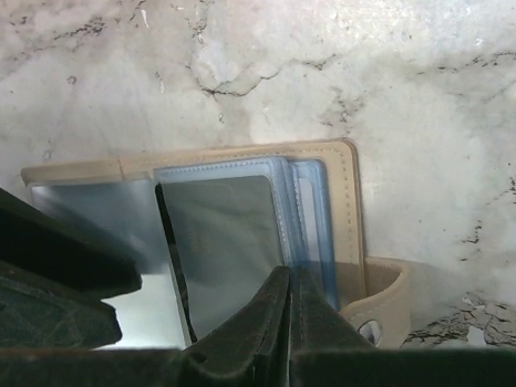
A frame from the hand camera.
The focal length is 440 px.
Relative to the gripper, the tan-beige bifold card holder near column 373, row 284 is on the right.
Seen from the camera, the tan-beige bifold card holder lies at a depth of 15.1 centimeters.
